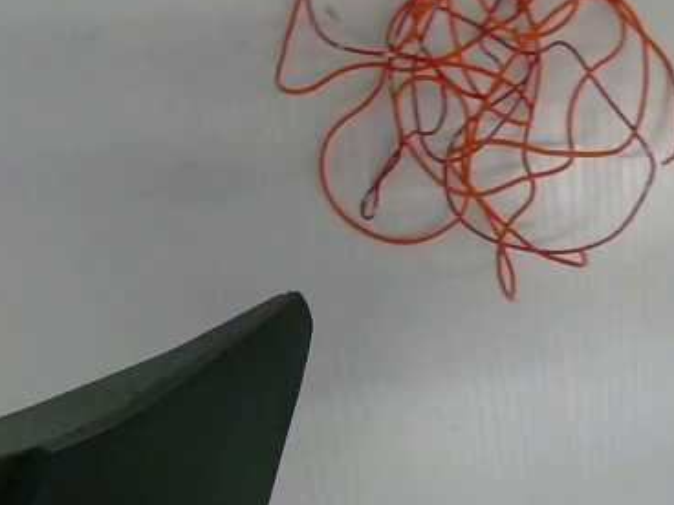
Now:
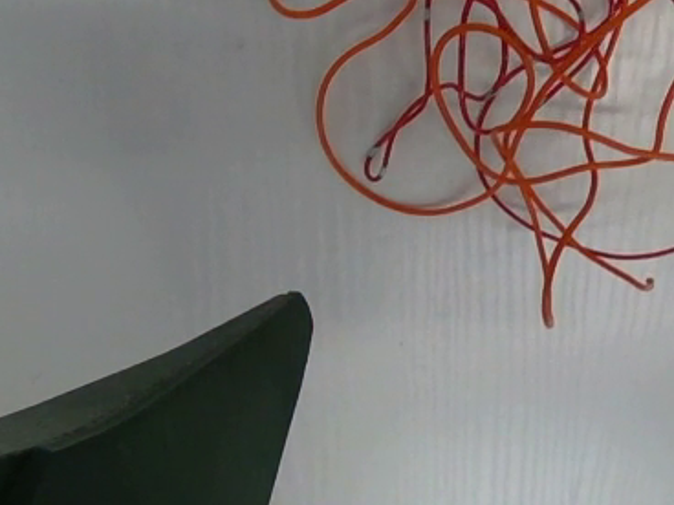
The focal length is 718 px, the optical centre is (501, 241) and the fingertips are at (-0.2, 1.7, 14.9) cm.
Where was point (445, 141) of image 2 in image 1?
[420, 181]
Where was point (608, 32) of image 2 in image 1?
[532, 82]
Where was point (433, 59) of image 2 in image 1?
[400, 117]
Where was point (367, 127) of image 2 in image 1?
[360, 180]
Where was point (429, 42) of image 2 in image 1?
[396, 106]
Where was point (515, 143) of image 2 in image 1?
[468, 166]
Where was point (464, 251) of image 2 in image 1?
[446, 272]
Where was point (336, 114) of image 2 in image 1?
[334, 170]
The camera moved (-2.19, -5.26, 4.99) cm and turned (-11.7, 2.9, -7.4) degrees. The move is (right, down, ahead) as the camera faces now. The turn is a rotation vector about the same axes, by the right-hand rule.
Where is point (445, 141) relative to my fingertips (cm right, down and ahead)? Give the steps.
Match in image 1: (420, 181)
Lens distortion: small
Without the rotation = (420, 181) rotated by (11.7, -2.9, 7.4) degrees = (397, 15)
Shift in y = 15 − 141 = -126 px
Pixels from centre = 15 − 241 = -226 px
Depth = (focal length × move down − pixels from centre × move ahead) / shift = (718 × (-5.26) − (-226) × 4.99) / (-126) = (-3776.68 − (-1127.74)) / (-126) = -2648.94 / (-126) = 21.0 cm
Right of the camera = (x − centre x) × depth / focal length = (445 − 501) × 21.0 / 718 = -1.6 cm
Down from the camera = (y − centre y) × depth / focal length = (141 − 241) × 21.0 / 718 = -2.9 cm
Offset = (right, down, depth) − fingertips = (-1.6, -2.9, 21.0) − (-0.2, 1.7, 14.9) = (-1.4, -4.6, 6.1) cm
Between the fingers? no
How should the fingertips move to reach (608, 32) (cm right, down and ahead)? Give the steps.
Match in image 1: (532, 82)
Lens distortion: small
Without the rotation = (532, 82) rotated by (11.7, -2.9, 7.4) degrees = (528, -77)
Shift in y = -77 − 32 = -109 px
Pixels from centre = -77 − 241 = -318 px
Depth = (focal length × move down − pixels from centre × move ahead) / shift = (718 × (-5.26) − (-318) × 4.99) / (-109) = (-3776.68 − (-1586.82)) / (-109) = -2189.86 / (-109) = 20.1 cm
Right of the camera ≈ 3.1 cm
Down from the camera ≈ -6.0 cm
Offset = (right, down, depth) − fingertips = (3.1, -6.0, 20.1) − (-0.2, 1.7, 14.9) = (3.3, -7.7, 5.2) cm
Between the fingers? no
